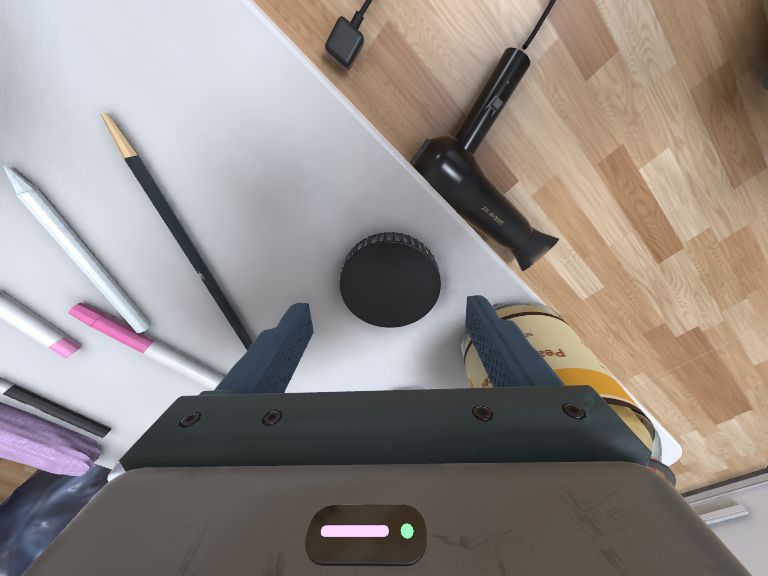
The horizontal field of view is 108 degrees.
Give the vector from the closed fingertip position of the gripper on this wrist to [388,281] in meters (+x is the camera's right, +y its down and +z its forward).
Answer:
(0.001, -0.020, 0.016)

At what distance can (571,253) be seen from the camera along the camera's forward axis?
0.516m

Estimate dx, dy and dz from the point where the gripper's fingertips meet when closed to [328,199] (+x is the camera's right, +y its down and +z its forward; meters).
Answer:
(-0.035, -0.068, 0.005)

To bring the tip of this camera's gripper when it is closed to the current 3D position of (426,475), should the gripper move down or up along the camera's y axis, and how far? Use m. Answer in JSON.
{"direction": "down", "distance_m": 0.020}

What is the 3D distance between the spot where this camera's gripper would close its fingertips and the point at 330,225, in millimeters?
67

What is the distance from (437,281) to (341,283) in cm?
6.1

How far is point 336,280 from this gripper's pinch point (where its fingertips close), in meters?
0.053

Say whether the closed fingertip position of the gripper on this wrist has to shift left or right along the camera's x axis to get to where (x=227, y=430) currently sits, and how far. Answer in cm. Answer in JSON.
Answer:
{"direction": "left", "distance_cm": 3.9}

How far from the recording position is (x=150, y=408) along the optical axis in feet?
0.911

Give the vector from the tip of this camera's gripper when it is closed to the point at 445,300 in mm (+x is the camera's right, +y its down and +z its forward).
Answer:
(43, -6, 41)

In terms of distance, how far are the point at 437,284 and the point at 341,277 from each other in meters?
0.061

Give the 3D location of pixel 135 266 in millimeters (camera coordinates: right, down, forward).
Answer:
(-172, -15, 194)

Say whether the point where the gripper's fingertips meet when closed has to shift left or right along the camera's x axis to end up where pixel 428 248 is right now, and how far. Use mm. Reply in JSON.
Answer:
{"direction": "right", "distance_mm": 27}

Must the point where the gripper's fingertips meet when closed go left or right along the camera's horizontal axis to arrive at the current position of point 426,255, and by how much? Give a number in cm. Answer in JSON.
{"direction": "right", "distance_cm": 2.4}

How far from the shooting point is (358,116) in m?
0.146

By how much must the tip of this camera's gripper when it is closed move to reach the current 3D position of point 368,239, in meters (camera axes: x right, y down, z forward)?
(-0.012, -0.045, 0.010)

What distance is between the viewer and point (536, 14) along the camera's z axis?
0.350 meters

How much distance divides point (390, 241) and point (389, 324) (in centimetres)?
6.2

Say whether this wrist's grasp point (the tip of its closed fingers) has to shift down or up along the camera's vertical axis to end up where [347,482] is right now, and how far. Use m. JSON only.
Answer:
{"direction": "down", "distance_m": 0.021}

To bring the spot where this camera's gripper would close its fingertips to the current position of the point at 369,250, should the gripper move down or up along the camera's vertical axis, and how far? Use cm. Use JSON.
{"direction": "up", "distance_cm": 3.8}
